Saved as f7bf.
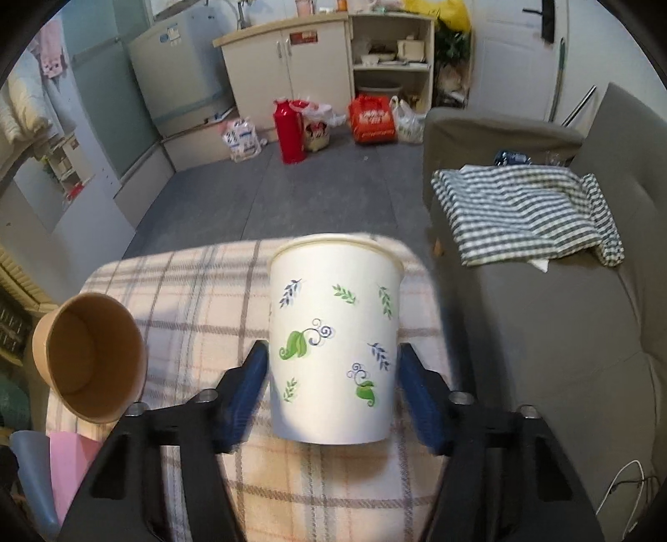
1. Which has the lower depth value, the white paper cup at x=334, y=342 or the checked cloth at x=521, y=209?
It's the white paper cup.
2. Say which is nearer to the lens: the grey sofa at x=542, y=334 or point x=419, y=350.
Point x=419, y=350, I think.
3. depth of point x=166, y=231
The camera is 1076 mm from point x=166, y=231.
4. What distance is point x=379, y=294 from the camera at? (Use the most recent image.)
Somewhere near 103 mm.
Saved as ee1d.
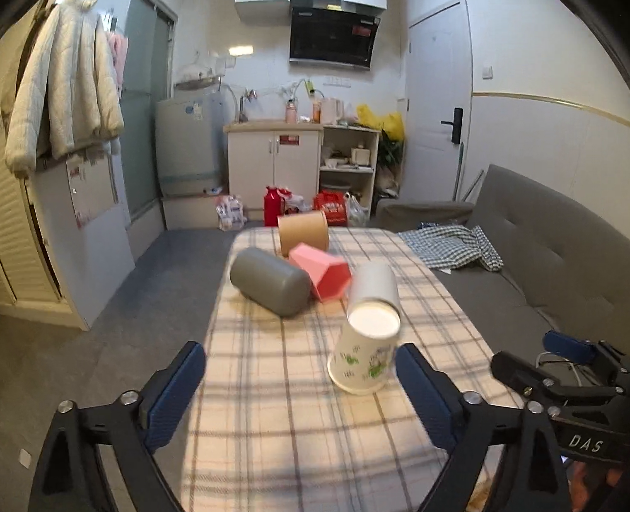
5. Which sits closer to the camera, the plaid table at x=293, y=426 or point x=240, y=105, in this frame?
Looks like the plaid table at x=293, y=426.
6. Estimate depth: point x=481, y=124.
Its depth is about 1118 mm.
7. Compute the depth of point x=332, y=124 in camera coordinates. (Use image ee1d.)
Somewhere near 1853 mm.
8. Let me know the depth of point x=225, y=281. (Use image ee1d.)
Its depth is about 409 mm.
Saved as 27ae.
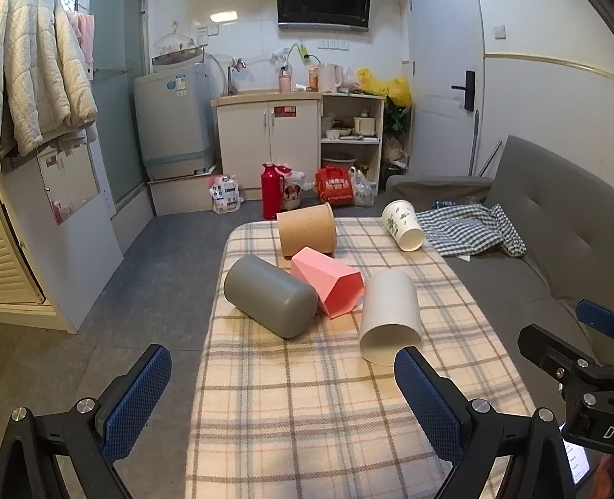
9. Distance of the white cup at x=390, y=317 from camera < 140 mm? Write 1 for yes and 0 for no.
0
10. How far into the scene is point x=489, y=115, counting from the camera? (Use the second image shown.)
1023 mm, roughly.
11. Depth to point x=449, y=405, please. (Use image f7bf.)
72 mm or so.
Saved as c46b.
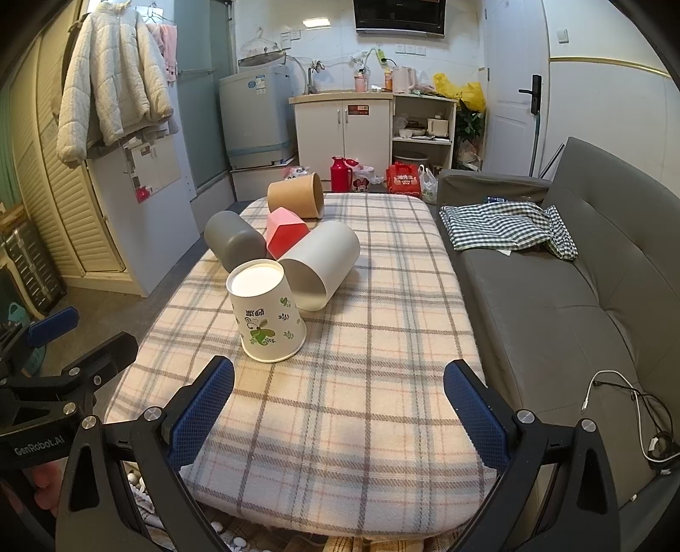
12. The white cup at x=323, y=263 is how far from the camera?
Around 269 mm.
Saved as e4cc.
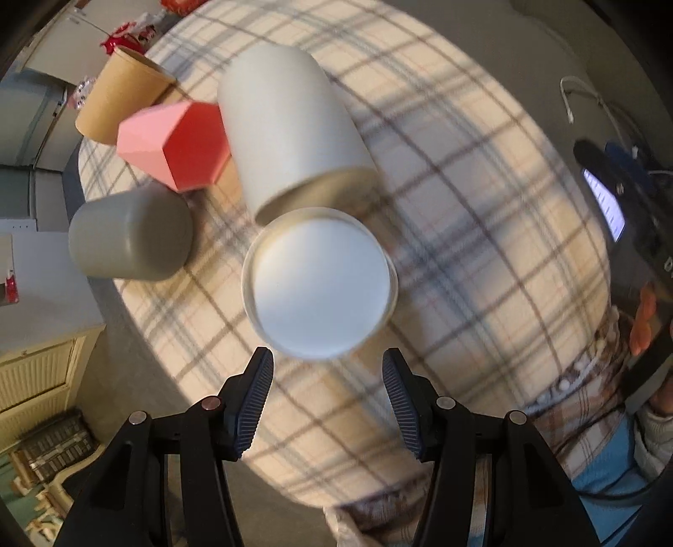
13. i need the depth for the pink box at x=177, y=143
Depth: 120 mm.
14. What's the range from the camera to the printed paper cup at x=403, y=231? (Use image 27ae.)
Roughly 468 mm from the viewpoint.
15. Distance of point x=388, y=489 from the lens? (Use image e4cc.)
That's 185 mm.
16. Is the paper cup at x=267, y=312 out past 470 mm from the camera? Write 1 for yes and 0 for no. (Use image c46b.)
0
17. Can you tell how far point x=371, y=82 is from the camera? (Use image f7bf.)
Maybe 1244 mm.
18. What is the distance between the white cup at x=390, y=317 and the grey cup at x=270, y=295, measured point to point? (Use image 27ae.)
Close to 132 mm.
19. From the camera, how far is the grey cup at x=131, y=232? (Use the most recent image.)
Roughly 122 mm from the viewpoint.
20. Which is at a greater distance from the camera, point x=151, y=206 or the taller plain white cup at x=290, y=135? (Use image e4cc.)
Point x=151, y=206 is more distant.
